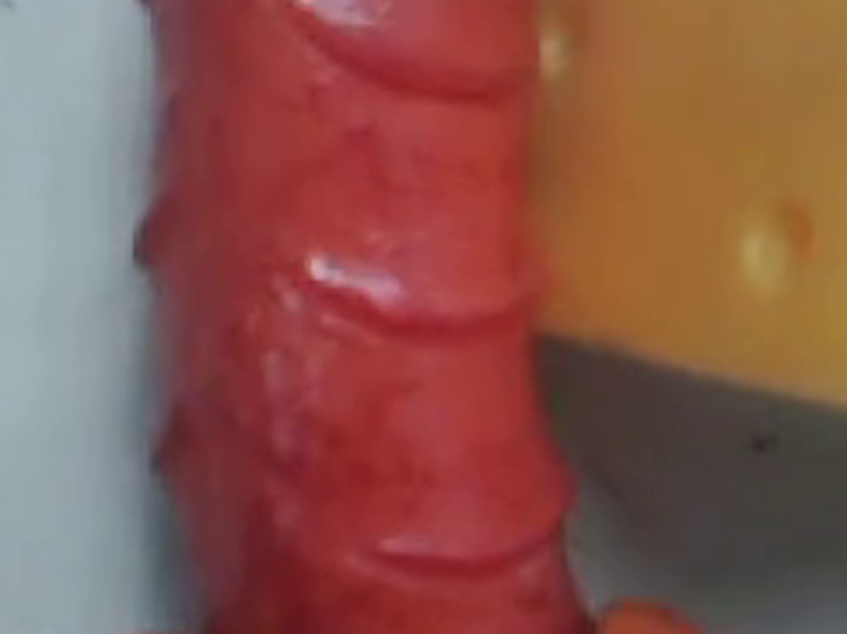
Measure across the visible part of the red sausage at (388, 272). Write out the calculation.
True size ≈ 2.5 cm
Edges: (157, 284), (534, 265)
Size in pixels = √((534 - 157)² + (284 - 265)²) = 377 px
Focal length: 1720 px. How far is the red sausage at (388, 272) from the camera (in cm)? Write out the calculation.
Distance = focal length × true size / size in pixels = 1720 × 2.5 / 377 = 11.4 cm
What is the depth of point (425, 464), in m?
0.109
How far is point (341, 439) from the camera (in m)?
0.108
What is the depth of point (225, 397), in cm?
10.9
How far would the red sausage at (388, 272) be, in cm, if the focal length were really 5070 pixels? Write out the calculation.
Distance = focal length × true size / size in pixels = 5070 × 2.5 / 377 = 33.6 cm
